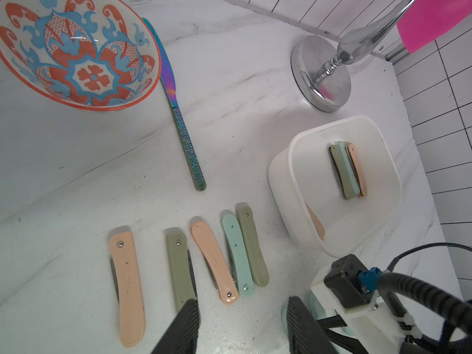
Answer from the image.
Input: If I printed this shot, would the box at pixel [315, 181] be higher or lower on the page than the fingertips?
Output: higher
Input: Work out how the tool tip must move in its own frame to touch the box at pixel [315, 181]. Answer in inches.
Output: right by 5.5 in; down by 2.7 in; forward by 10.7 in
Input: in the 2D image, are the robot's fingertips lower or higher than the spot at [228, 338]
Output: higher
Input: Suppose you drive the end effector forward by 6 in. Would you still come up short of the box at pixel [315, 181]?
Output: yes
